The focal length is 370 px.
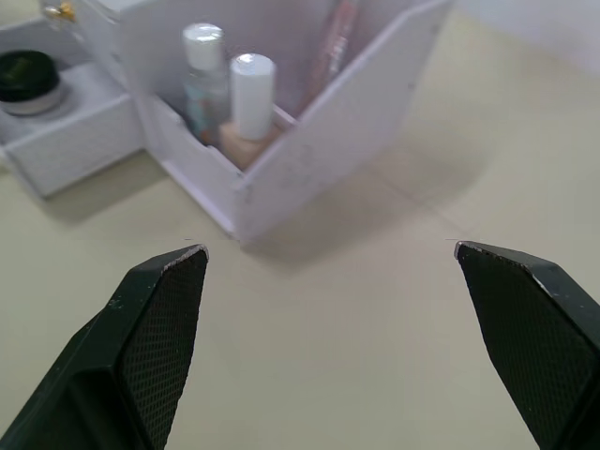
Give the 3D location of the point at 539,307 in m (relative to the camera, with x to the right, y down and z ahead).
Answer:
(0.045, 0.016, 0.068)

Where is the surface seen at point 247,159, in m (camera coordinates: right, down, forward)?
(-0.033, -0.038, 0.233)

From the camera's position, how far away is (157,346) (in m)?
0.068

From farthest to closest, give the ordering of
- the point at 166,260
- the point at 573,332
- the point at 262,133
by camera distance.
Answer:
1. the point at 262,133
2. the point at 166,260
3. the point at 573,332

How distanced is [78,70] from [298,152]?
247 mm

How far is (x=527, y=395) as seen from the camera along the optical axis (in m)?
0.072

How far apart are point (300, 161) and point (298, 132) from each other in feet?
0.092

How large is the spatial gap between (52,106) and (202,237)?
17.8 centimetres

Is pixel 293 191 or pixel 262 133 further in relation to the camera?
pixel 293 191

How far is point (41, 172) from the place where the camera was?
258 mm

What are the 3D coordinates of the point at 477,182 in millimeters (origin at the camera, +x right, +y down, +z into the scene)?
(168, -36, 348)

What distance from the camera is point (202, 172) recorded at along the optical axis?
0.257 m

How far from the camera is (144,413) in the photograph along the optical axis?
63mm

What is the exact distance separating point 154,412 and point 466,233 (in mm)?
294

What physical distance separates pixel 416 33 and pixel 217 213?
18.6 centimetres

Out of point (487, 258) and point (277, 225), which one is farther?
point (277, 225)

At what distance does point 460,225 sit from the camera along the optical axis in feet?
1.029

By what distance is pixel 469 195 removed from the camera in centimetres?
33.6

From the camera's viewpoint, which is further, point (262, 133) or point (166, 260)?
point (262, 133)

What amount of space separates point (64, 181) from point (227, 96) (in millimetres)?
144

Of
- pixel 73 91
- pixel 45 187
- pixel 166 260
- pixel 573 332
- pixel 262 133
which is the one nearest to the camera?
pixel 573 332

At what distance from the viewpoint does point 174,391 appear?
0.246ft

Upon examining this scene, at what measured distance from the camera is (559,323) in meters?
0.063
